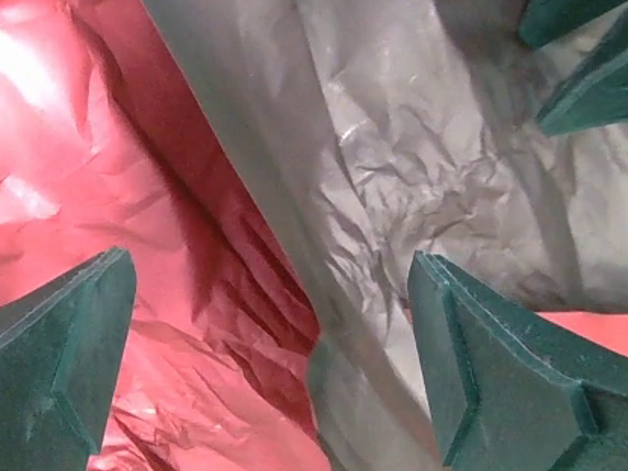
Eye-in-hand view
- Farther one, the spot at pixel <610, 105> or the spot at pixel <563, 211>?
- My answer is the spot at pixel <563, 211>.
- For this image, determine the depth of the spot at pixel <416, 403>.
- About 10.3 in.
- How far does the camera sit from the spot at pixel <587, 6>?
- The spot at pixel <587, 6> sits about 10.1 in away.
